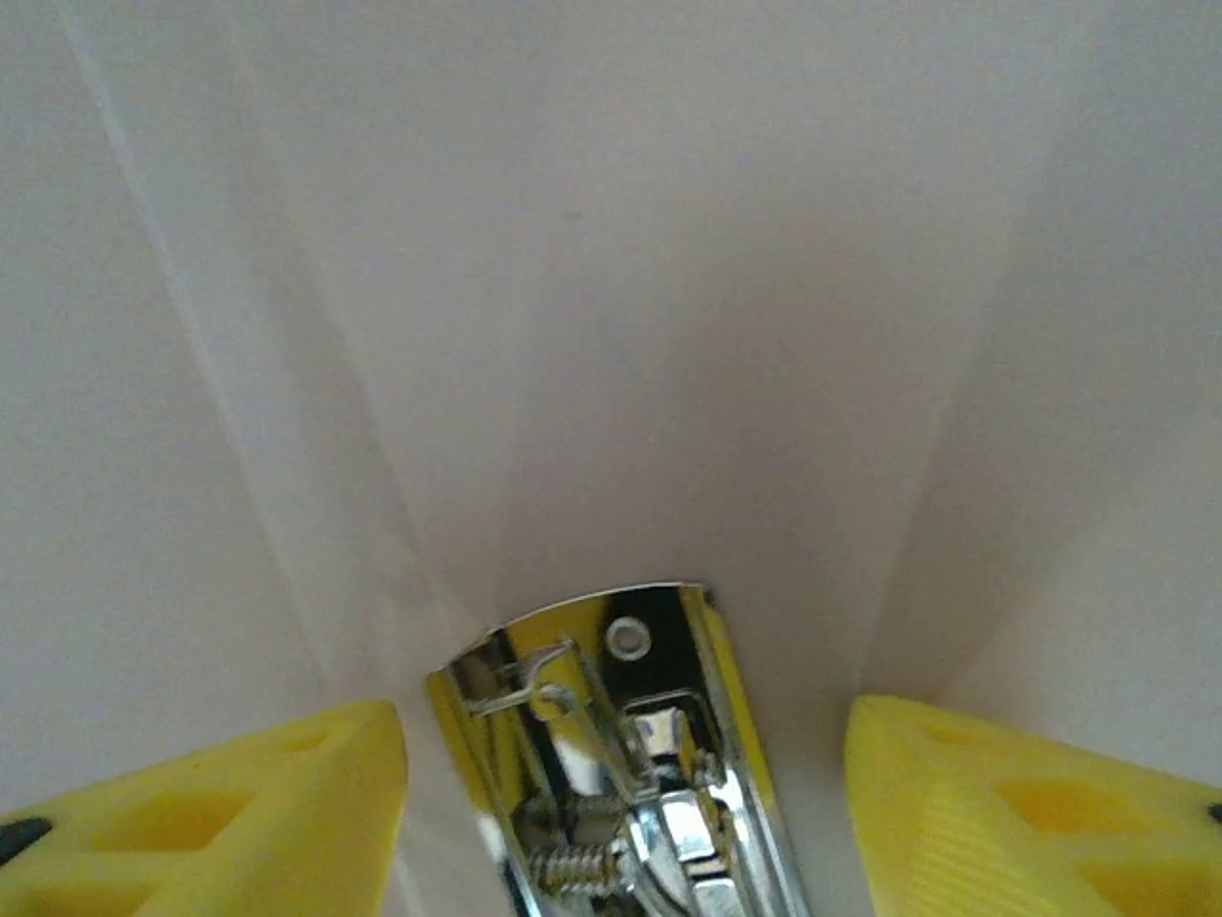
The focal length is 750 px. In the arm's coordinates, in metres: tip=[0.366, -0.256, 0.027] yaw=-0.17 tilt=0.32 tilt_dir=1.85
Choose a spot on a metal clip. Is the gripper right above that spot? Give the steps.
Metal clip: pixel (611, 765)
Going straight down, the gripper lands at: (628, 723)
Error right in the picture ≈ -0.002 m
Error up in the picture ≈ -0.006 m
Picture right, in the arm's axes = (cos(yaw), sin(yaw)) = (cos(-0.17), sin(-0.17)) = (0.986, -0.169)
Picture up, in the arm's axes = (-sin(yaw), cos(yaw)) = (0.169, 0.986)
Move = error right × picture right + error up × picture up = -0.002 × (0.986, -0.169) + (-0.006) × (0.169, 0.986) = (-0.003, -0.006) m
Goal = tip + move = (0.366, -0.256) + (-0.003, -0.006) = (0.363, -0.262) m
Distance to move = √((-0.003)² + (-0.006)²) = 0.007 m
Lined up (within 0.02 m)? 0.007 < 0.02, so yes
